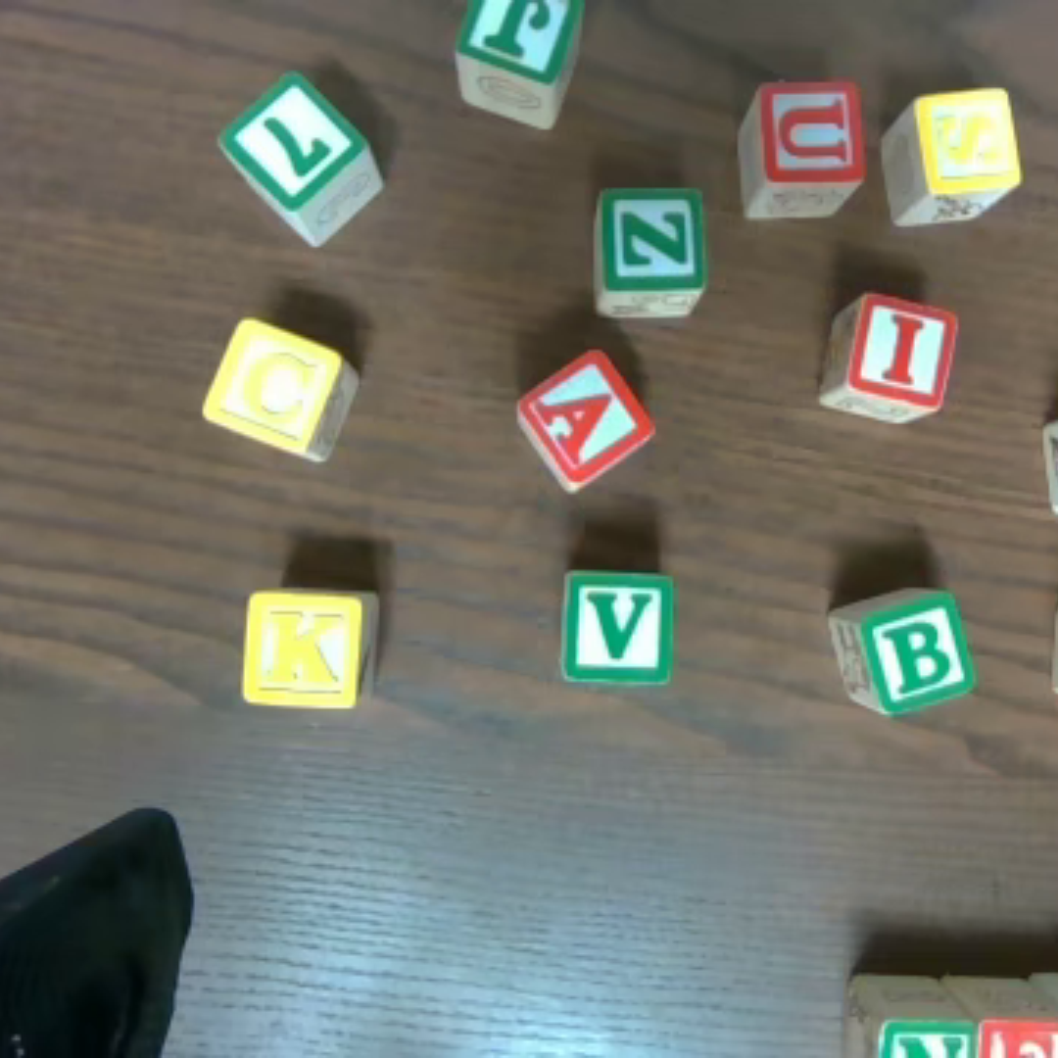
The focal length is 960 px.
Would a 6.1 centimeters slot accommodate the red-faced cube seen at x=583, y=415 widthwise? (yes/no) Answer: Yes
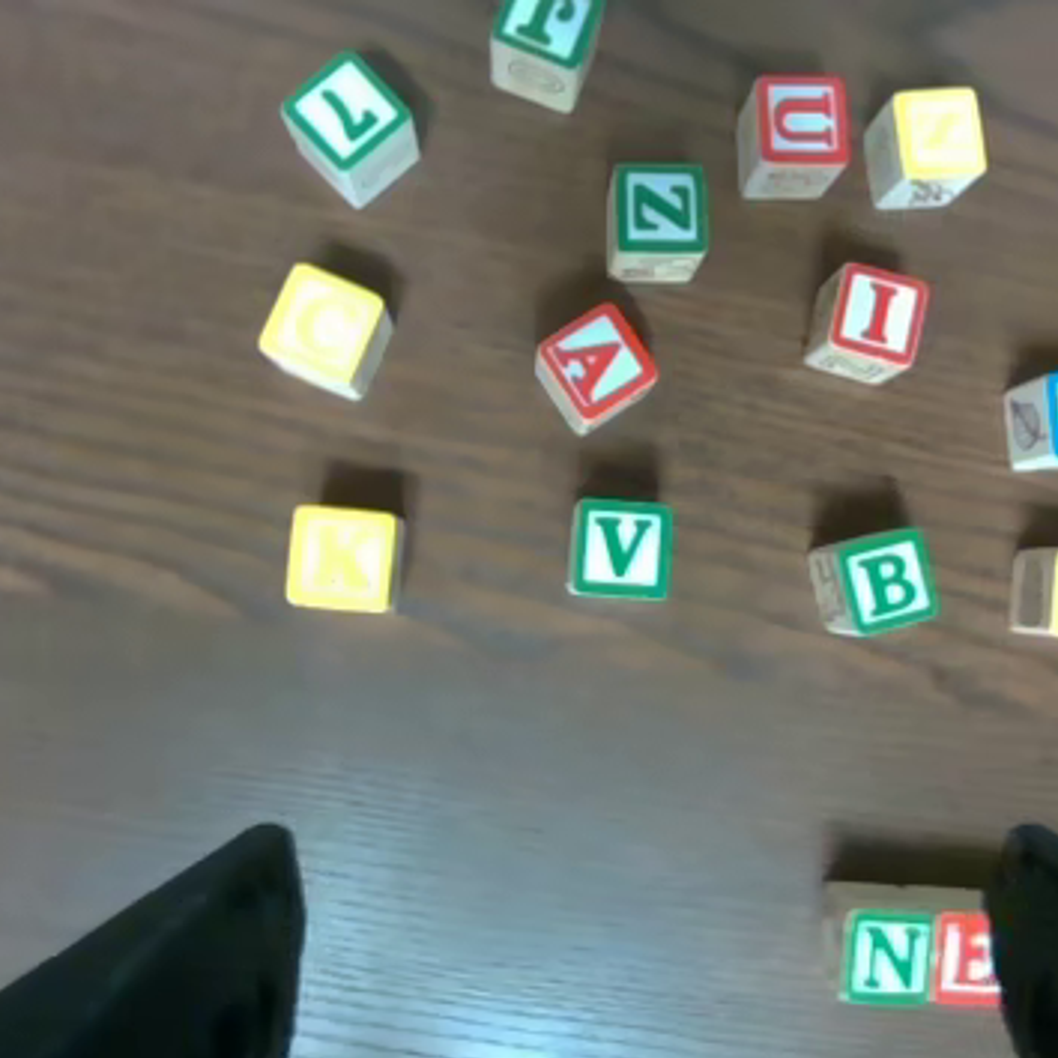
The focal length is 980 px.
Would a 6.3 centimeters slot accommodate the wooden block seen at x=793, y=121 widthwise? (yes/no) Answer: Yes
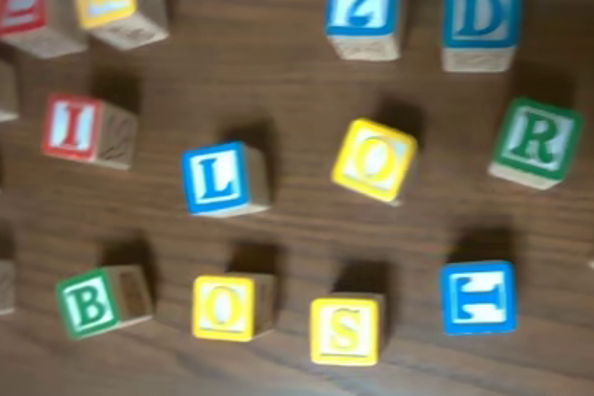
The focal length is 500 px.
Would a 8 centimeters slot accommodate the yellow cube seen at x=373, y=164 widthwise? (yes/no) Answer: Yes
